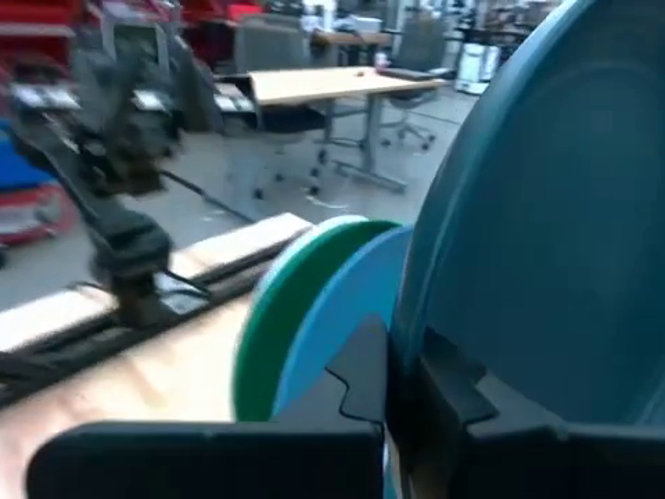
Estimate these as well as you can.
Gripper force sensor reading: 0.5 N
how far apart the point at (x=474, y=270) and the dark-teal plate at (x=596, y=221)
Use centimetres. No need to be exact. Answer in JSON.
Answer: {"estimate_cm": 5}
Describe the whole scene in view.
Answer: Several round plates in blue, green and white stand on edge close to the camera, above a light wooden tabletop. A black robot arm is mounted on a dark rail to the left. Behind it is a workshop-like room with a wooden-topped table, office chairs and cluttered red shelving.
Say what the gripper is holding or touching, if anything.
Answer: The gripper's black fingers are pinching the edge of a dark teal plate.
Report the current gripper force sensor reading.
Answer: The gripper force sensor reads 0.5 N.
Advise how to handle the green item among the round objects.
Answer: Grip it gently by its rim and lift it out slowly so it doesn't knock its neighbours.
